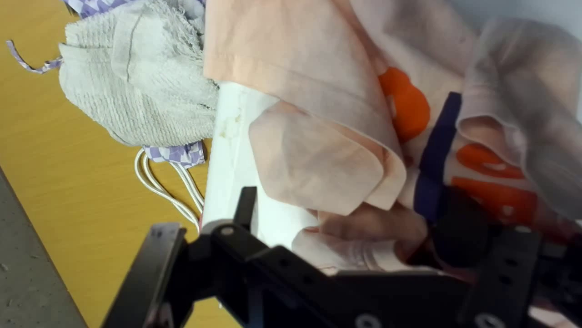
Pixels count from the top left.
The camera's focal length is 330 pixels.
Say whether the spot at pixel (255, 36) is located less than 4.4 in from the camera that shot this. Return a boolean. False
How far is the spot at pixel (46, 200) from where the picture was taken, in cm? I'd say 58.7 cm.
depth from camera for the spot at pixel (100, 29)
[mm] Around 314 mm.
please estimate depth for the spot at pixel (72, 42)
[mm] Roughly 326 mm from the viewpoint.
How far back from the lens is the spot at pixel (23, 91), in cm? Roughly 51.9 cm.
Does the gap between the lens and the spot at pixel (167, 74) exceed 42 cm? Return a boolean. False
